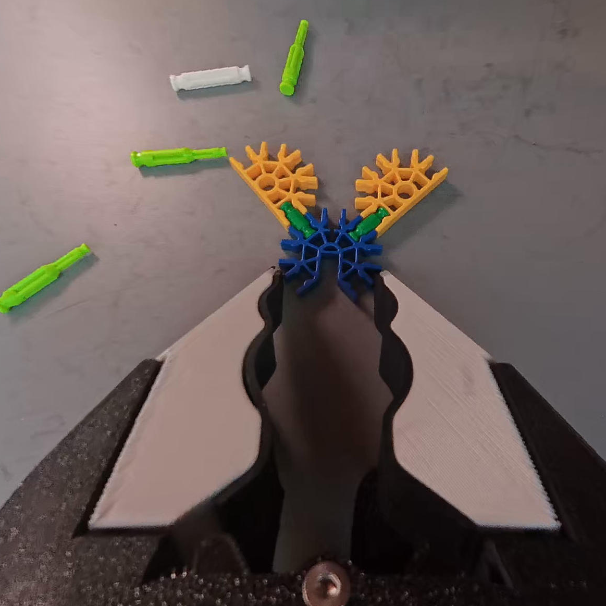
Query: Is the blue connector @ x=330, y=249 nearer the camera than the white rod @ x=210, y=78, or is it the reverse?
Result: I'd say the blue connector.
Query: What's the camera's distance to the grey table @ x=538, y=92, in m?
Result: Estimated at 0.174 metres.
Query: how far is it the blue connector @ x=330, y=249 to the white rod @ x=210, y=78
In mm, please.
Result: 93 millimetres or so.
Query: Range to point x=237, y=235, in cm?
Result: Somewhere near 16.6 centimetres.
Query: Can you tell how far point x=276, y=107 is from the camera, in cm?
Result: Approximately 18.3 centimetres.
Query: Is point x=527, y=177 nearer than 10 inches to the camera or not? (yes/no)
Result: Yes
